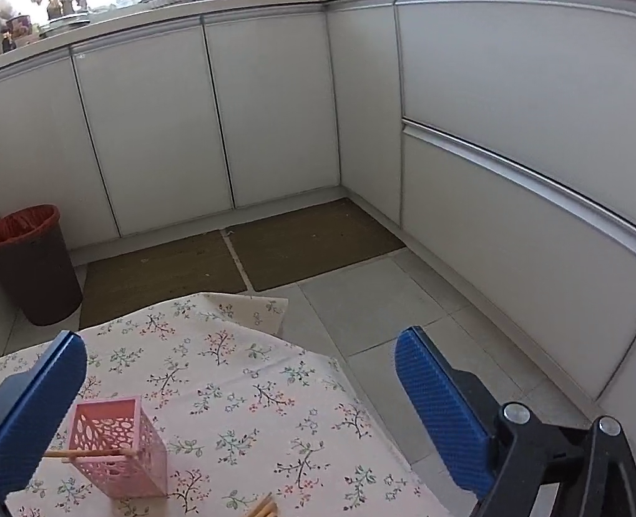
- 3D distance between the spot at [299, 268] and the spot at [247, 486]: 802 mm
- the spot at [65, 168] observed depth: 960 mm
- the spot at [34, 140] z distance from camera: 871 mm
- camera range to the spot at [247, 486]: 345 mm
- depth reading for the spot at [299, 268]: 1119 mm
